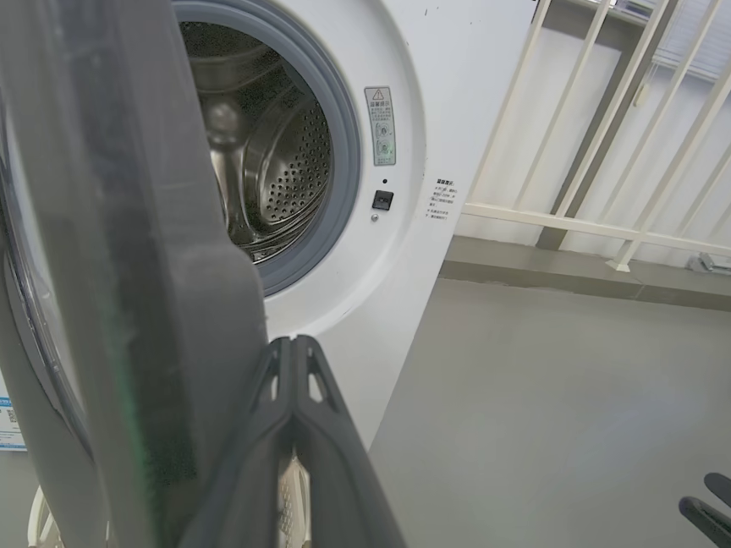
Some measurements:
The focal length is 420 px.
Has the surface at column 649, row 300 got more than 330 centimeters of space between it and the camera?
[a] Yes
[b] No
b
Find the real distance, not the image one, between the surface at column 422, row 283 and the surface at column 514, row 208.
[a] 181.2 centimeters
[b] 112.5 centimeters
b
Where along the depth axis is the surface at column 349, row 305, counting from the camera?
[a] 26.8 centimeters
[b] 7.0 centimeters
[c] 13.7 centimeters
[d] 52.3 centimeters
d
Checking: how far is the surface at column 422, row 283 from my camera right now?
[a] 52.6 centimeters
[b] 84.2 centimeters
a
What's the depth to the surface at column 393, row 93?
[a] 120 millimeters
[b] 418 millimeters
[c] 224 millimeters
b
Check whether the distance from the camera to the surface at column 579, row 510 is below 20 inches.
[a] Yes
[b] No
b
